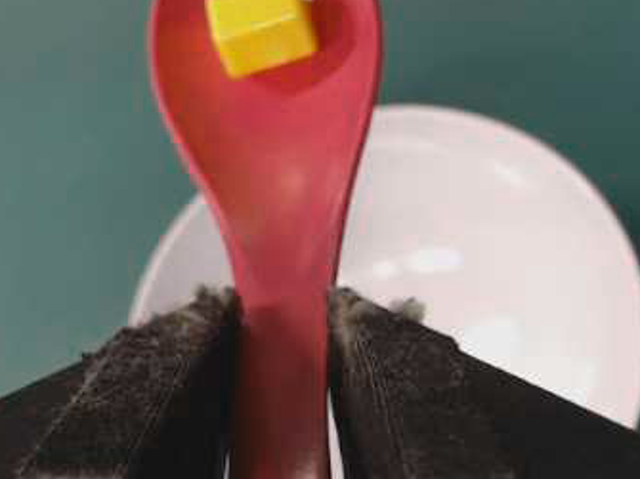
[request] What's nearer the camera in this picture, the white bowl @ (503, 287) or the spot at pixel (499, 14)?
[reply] Comparing the white bowl @ (503, 287) and the spot at pixel (499, 14), the smaller distance from the camera belongs to the white bowl @ (503, 287).
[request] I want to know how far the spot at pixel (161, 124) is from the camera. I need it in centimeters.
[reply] The scene depth at the spot at pixel (161, 124) is 49.8 centimeters.
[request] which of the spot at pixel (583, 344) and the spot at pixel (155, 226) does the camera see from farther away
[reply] Of the spot at pixel (583, 344) and the spot at pixel (155, 226), the one sitting further away is the spot at pixel (155, 226).
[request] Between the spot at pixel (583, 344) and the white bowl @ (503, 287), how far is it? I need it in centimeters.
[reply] The distance from the white bowl @ (503, 287) to the spot at pixel (583, 344) is 4.7 centimeters.
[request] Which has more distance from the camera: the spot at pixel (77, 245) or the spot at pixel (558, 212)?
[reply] Out of the spot at pixel (558, 212) and the spot at pixel (77, 245), the one further from the camera is the spot at pixel (77, 245).
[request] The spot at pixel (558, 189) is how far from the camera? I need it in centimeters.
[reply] In this image, the depth of the spot at pixel (558, 189) is roughly 37.2 centimeters.
